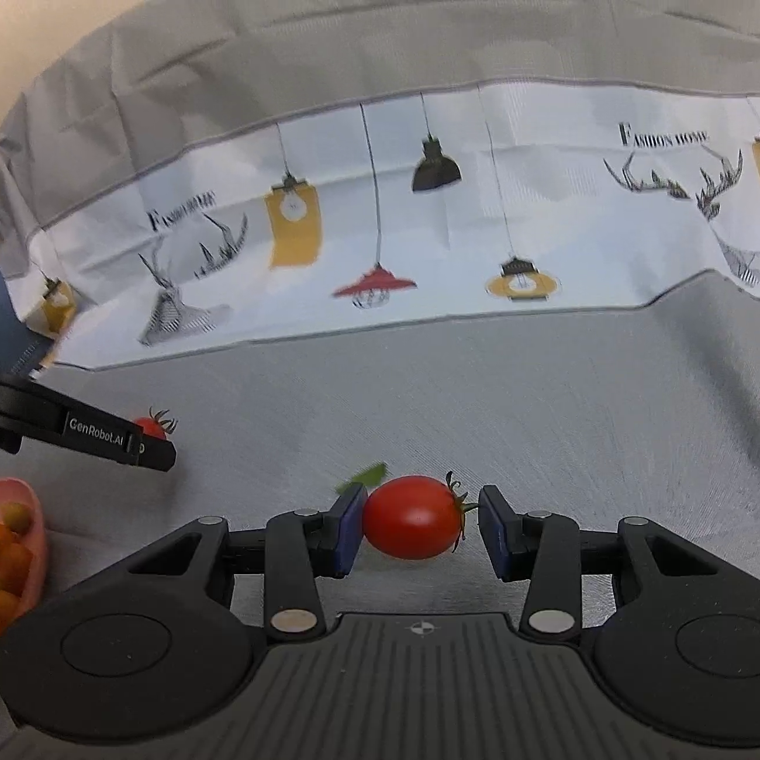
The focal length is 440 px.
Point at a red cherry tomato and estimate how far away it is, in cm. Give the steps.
Location: (413, 518)
Edges: (413, 475), (413, 559)
Apparent span = 559 − 475 = 84 px
Actual span ≈ 2.6 cm
Distance from the camera = focal length × actual span / apparent span = 440 × 2.6 / 84 = 13.6 cm
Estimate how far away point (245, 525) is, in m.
0.231
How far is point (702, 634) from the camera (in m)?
0.047
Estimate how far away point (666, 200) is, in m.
0.381
